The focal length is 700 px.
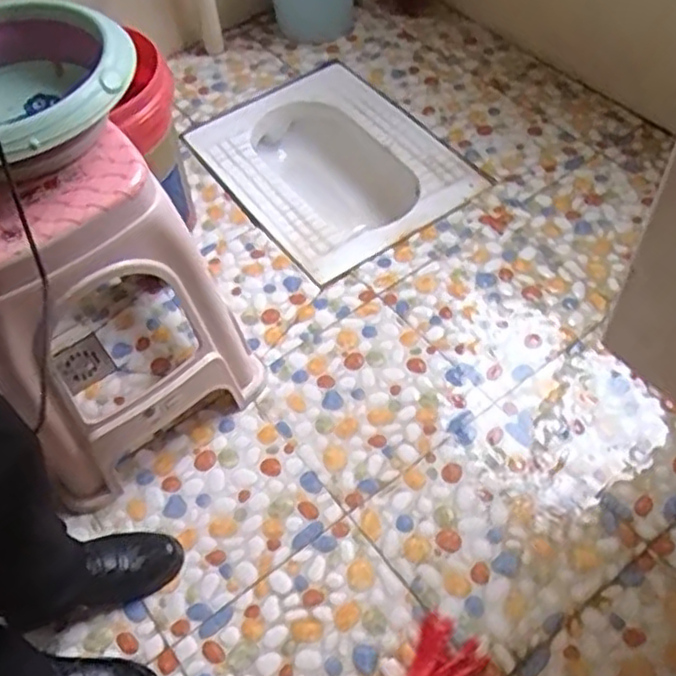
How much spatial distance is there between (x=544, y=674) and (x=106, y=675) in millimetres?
548

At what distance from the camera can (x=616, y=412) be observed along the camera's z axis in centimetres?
111.6

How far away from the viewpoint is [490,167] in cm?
150.4

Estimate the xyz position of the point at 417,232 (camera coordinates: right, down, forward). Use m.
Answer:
(0.157, -0.208, 1.389)

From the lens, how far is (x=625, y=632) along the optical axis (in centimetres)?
91.1

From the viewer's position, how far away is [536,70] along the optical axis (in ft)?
5.51

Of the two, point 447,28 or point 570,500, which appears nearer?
point 570,500

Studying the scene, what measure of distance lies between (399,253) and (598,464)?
0.54 meters

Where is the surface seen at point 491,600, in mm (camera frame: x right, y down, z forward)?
(205, 351, 940)

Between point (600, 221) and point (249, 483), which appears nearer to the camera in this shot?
point (249, 483)

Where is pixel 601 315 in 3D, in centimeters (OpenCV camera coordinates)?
(45.8, -3.9, 122.4)

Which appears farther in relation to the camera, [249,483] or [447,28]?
[447,28]

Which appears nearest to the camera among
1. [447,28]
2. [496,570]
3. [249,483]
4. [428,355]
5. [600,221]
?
[496,570]

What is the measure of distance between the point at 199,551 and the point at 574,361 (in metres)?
0.67

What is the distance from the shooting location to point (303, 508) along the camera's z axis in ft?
3.43

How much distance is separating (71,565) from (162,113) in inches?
29.36

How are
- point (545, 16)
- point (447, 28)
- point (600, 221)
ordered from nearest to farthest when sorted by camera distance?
1. point (600, 221)
2. point (545, 16)
3. point (447, 28)

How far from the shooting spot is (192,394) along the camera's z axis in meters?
1.02

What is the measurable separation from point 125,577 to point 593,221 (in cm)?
106.6

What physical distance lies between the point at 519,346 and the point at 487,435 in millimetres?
182

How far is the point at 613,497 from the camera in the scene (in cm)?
102.1

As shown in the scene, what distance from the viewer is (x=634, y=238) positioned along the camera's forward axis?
1.33 metres

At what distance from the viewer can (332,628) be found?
0.93 m
